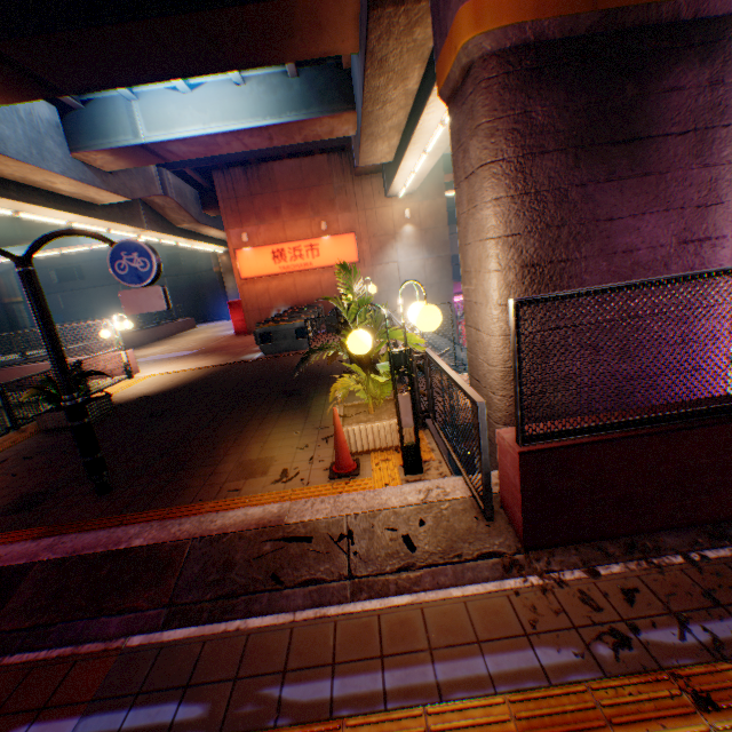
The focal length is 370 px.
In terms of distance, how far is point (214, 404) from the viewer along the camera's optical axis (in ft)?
28.1

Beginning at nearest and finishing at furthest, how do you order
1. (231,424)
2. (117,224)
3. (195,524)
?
1. (195,524)
2. (231,424)
3. (117,224)

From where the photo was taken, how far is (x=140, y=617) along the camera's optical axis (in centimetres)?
316

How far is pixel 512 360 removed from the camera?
2787 mm

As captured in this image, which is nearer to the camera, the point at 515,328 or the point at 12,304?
the point at 515,328

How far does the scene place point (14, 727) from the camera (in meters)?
2.47

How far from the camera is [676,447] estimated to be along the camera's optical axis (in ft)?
10.0

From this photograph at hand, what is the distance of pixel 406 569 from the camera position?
3213 millimetres

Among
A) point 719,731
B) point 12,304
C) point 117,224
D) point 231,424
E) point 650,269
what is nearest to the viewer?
point 719,731

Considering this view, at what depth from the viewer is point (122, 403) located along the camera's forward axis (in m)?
9.94

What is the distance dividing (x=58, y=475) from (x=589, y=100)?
891cm

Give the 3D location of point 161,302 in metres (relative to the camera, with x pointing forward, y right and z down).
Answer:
(4.50, -2.51, -0.78)

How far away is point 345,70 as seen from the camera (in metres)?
11.9

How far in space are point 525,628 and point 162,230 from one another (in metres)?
23.8

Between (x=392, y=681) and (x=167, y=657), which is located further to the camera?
(x=167, y=657)

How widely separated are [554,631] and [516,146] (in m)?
4.49

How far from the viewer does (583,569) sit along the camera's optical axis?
303cm

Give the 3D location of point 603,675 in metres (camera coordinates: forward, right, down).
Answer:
(2.27, 1.47, 1.92)

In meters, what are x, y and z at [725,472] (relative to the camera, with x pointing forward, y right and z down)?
(3.13, 3.07, 0.91)

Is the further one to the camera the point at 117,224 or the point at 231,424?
the point at 117,224

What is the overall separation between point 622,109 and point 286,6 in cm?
686

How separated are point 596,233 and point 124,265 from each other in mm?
5563

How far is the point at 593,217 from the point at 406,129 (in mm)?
9577
